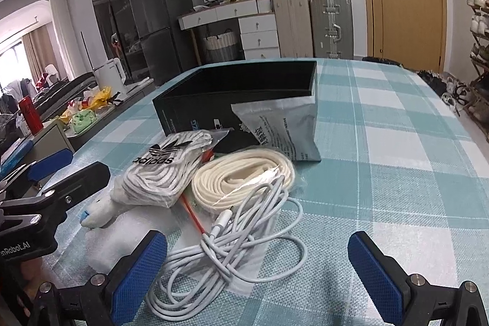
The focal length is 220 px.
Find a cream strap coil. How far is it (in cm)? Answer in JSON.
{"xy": [244, 176], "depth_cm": 18.1}
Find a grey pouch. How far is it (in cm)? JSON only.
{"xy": [283, 132], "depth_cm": 18.1}
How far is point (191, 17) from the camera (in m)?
1.703
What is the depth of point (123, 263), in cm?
7.4
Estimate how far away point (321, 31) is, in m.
1.503
